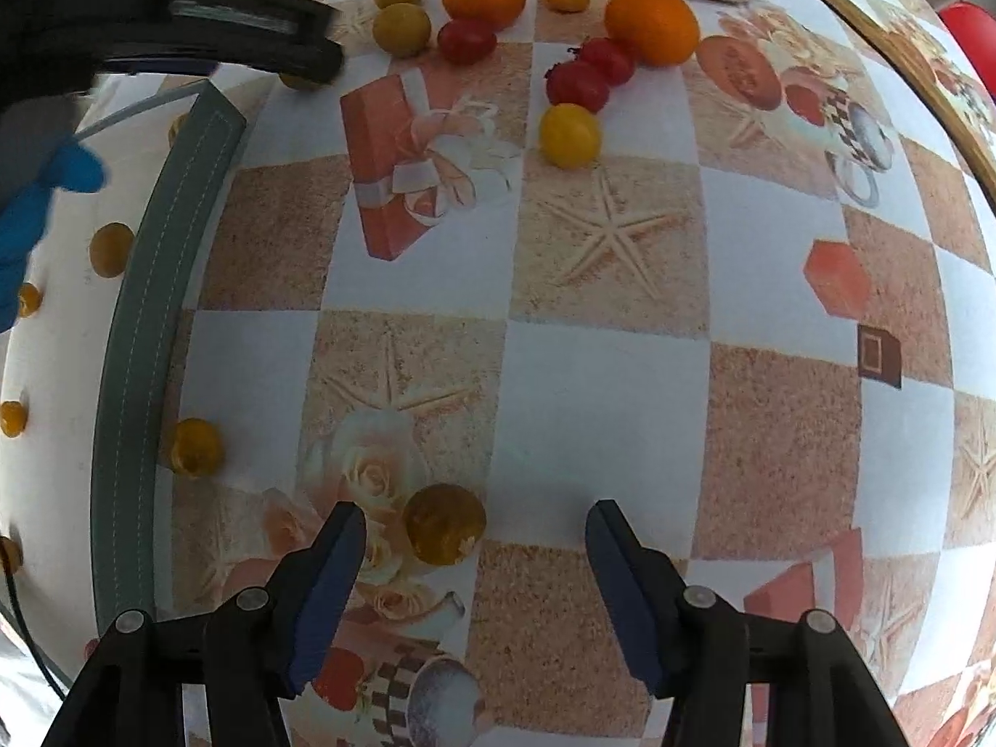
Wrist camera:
The dark yellow fruit at pixel column 445, row 524 doesn't move. Which way, right or left, does the white tray at pixel column 136, row 308 need to travel in the image to reach it?
=> right
Is the dark yellow fruit at pixel column 445, row 524 thinner than 0.01 meters across?
=> no
Which way does the dark yellow fruit at pixel column 445, row 524 have to go in the picture to reach the white tray at pixel column 136, row 308? Up or down?
=> up
